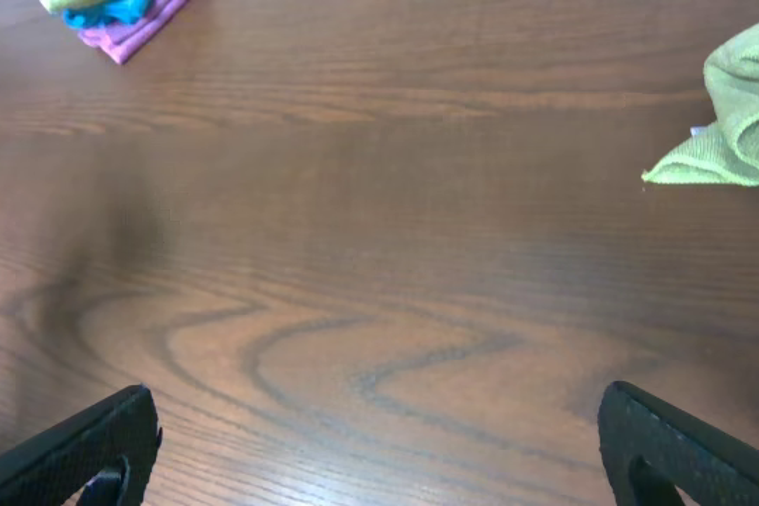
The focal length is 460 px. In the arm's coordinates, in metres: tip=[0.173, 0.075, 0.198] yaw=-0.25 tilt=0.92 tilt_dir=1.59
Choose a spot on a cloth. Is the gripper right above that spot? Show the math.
Cloth: at (758, 148)
Going straight down, the gripper lands at: (487, 449)
Error right in the picture: about 0.178 m
Error up in the picture: about 0.163 m
Picture right, in the arm's axes = (cos(yaw), sin(yaw)) = (cos(-0.25), sin(-0.25)) = (0.969, -0.247)
Picture up, in the arm's axes = (-sin(yaw), cos(yaw)) = (0.247, 0.969)
Move = error right * picture right + error up * picture up = 0.178 * (0.969, -0.247) + 0.163 * (0.247, 0.969) = (0.213, 0.114) m
Target = tip + move = (0.173, 0.075) + (0.213, 0.114) = (0.386, 0.189) m
Distance to move = sqrt(0.213^2 + 0.114^2) = 0.242 m
Lined up (within 0.02 m)? 0.242 >= 0.02, so no
